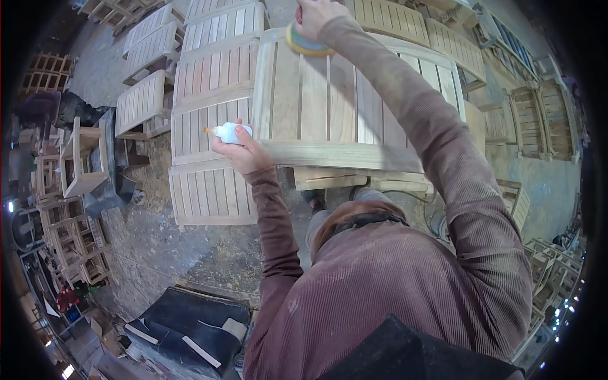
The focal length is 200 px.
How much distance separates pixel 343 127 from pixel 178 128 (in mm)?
845

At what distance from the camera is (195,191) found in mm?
836

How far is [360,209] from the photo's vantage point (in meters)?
0.41

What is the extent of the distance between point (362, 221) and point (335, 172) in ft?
1.49

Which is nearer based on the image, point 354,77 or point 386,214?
point 354,77

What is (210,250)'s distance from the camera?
4.531 ft

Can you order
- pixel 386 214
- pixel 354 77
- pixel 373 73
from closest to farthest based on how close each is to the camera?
pixel 373 73
pixel 354 77
pixel 386 214

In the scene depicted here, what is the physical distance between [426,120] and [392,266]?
168 millimetres

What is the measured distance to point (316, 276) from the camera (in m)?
0.22

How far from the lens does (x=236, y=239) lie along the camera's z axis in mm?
1340

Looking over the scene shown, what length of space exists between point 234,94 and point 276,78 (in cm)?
55.2

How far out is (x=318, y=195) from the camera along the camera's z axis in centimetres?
119.1

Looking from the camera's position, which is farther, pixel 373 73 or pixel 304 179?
pixel 304 179

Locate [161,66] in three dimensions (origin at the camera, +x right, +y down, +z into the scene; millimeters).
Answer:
(-1100, -1014, 1035)

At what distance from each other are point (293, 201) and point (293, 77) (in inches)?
38.68

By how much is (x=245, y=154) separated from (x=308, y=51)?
0.24m

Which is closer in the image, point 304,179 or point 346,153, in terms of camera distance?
point 346,153

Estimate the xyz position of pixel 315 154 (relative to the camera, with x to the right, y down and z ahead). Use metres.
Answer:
(0.031, -0.065, 0.338)

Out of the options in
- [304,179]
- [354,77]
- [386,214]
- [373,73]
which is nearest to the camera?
[373,73]

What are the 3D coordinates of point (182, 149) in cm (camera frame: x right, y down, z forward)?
(-56.0, -20.8, 81.3)

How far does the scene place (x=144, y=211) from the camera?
1347mm

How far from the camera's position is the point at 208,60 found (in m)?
0.75

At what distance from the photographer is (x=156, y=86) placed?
0.78 metres
